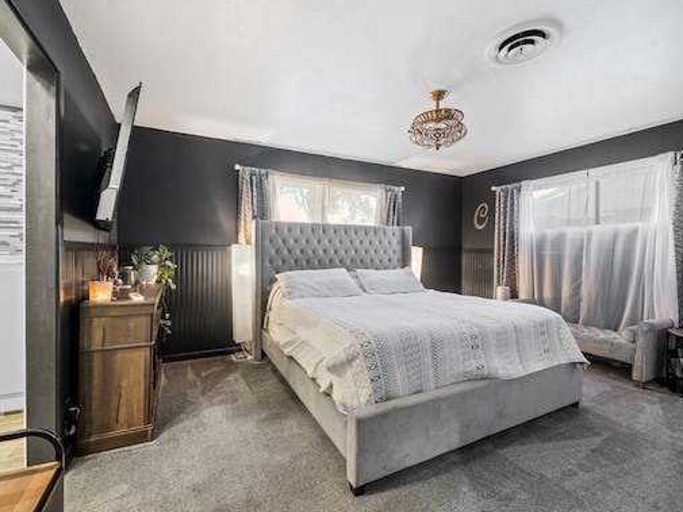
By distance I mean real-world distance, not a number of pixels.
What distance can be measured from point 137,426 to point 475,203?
210 inches

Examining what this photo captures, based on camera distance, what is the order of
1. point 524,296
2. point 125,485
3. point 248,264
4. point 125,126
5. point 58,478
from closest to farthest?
point 58,478 < point 125,485 < point 125,126 < point 248,264 < point 524,296

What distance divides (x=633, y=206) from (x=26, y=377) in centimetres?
540

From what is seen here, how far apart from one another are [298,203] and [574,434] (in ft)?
11.5

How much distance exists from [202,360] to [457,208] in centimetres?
462

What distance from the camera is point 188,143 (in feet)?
12.0

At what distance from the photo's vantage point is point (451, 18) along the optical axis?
6.28 feet

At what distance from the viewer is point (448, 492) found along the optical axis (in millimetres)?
1690

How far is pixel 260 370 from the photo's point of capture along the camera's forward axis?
10.7ft

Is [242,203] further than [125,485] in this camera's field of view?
Yes

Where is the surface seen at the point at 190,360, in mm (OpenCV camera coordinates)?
(-1736, 1187, 3553)

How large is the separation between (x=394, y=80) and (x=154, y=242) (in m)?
2.94

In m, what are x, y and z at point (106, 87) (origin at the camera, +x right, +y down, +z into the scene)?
(-1.97, -1.41, 2.59)

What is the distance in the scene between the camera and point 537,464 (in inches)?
76.3

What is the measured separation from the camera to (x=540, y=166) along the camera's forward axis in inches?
181

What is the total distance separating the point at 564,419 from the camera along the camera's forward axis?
2474mm

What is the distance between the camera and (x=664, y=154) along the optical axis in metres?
3.46

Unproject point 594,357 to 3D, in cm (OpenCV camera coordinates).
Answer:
(291, 118, 390)

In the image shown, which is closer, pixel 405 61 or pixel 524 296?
pixel 405 61

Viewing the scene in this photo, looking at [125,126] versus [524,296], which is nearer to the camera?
[125,126]

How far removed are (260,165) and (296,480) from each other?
3.38 meters

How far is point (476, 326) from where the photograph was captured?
85.5 inches

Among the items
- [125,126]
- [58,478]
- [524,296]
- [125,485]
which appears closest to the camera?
[58,478]
